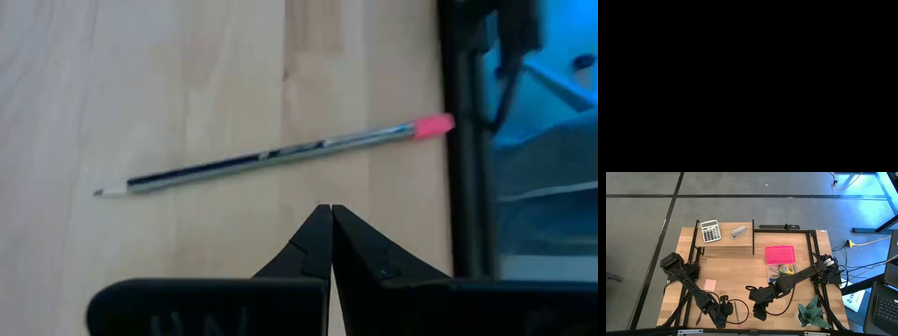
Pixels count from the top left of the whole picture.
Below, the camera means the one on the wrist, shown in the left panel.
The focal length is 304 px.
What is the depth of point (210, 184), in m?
0.147
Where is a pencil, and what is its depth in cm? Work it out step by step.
Pixel: (280, 157)
Endpoints: (93, 193), (454, 121)
Size in pixels = sqrt((454 - 93)^2 + (193 - 121)^2) = 368 px
Actual size: about 18.6 cm
Distance = focal length * actual size / size in pixels = 304 * 18.6 / 368 = 15.4 cm
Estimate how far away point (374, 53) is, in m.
0.175
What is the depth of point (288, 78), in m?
0.163
